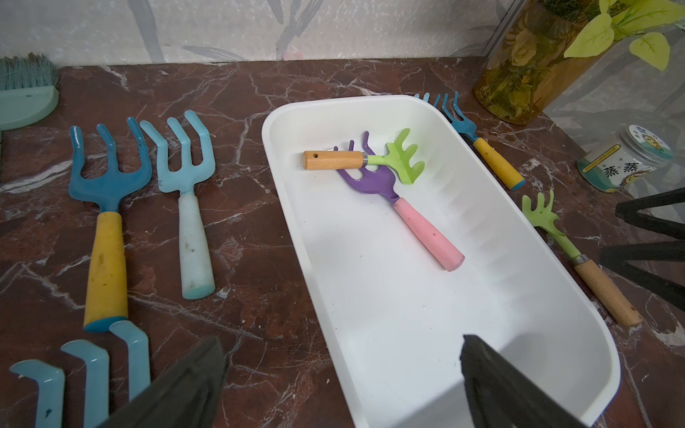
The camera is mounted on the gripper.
Question: Would the pink handle at pixel column 450, row 257 be cut away before the middle if you cropped the photo bit by bit from its right side?
(A) yes
(B) no
Answer: A

Question: If you spun the picture half a turn, which of the yellow handle at pixel column 505, row 171 or the pink handle at pixel column 450, row 257 would sit higher in the frame?
(A) the pink handle
(B) the yellow handle
Answer: A

Question: Moving sideways, through which edge could the pink handle at pixel column 450, row 257 leave the frame after the shorter trip: left or right?
(A) left
(B) right
Answer: B

